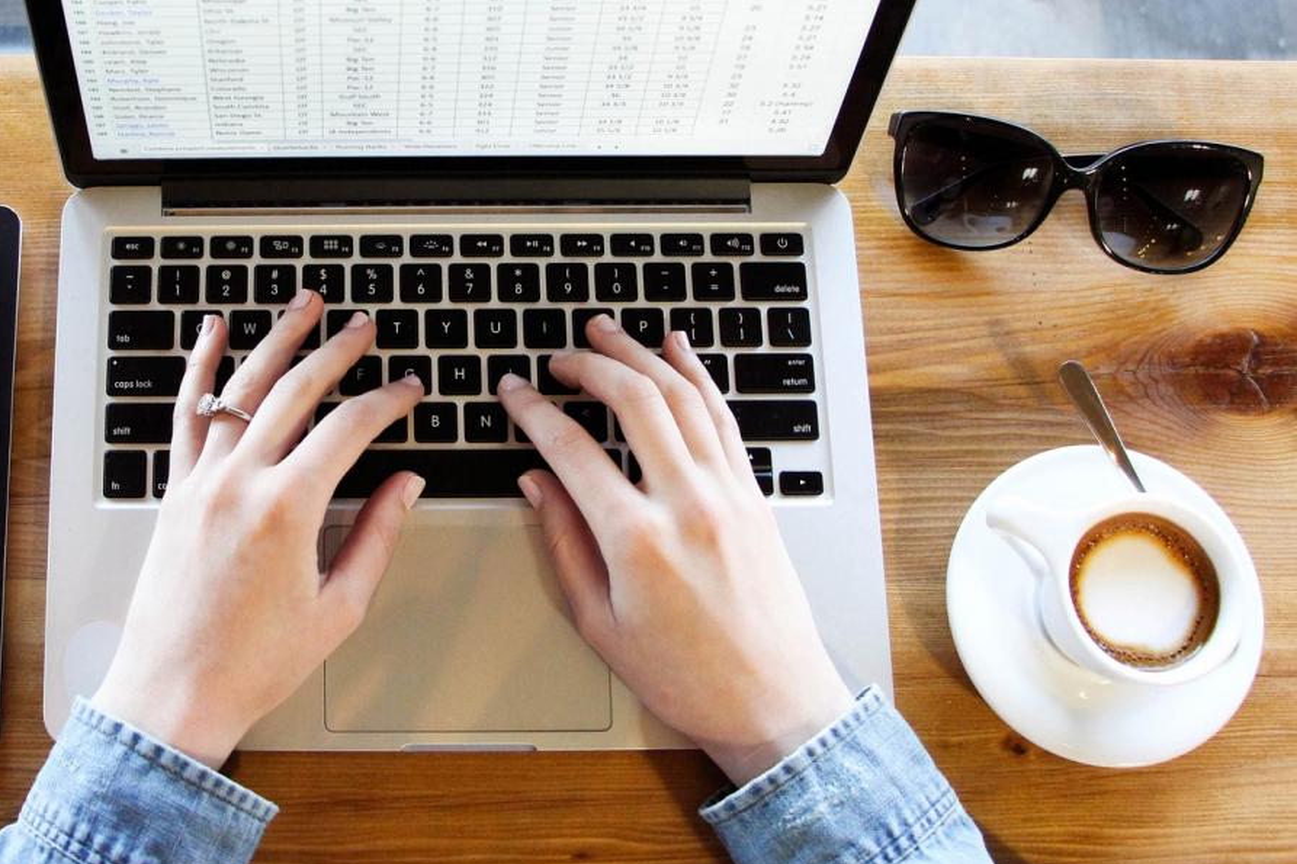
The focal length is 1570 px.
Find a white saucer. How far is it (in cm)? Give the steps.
Location: (1050, 673)
Endpoints: (986, 490), (1165, 758)
Size in the image = sqrt((1165 - 986)**2 + (758 - 490)**2) = 322 px
True size ~ 11.7 cm
Distance = focal length * true size / size in the image = 1570 * 11.7 / 322 = 57.0 cm
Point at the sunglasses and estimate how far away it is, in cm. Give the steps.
Location: (1031, 180)
Endpoints: (896, 170), (1248, 211)
Size in the image = sqrt((1248 - 896)**2 + (211 - 170)**2) = 354 px
True size ~ 14.5 cm
Distance = focal length * true size / size in the image = 1570 * 14.5 / 354 = 64.3 cm
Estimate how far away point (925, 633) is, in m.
0.601
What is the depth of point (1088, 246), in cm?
65.1
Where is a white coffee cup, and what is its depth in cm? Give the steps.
Location: (1135, 585)
Endpoints: (986, 517), (1239, 632)
Size in the image = sqrt((1239 - 986)**2 + (632 - 517)**2) = 278 px
True size ~ 9.8 cm
Distance = focal length * true size / size in the image = 1570 * 9.8 / 278 = 55.3 cm
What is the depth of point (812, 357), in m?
0.610
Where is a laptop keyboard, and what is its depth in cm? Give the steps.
Location: (468, 339)
Endpoints: (106, 334), (814, 339)
Size in the image = sqrt((814 - 106)**2 + (339 - 334)**2) = 708 px
True size ~ 27.4 cm
Distance = focal length * true size / size in the image = 1570 * 27.4 / 708 = 60.8 cm
